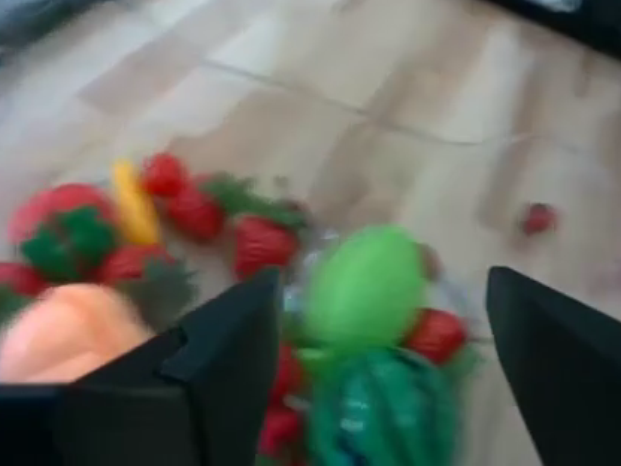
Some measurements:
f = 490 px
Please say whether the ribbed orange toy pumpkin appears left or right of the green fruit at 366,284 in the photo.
Left.
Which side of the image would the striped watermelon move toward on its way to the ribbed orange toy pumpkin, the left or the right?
Left.
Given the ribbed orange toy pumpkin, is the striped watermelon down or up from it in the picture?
Down.
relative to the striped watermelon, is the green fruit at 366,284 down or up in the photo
Up.
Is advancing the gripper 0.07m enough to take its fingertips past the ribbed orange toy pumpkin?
Yes.
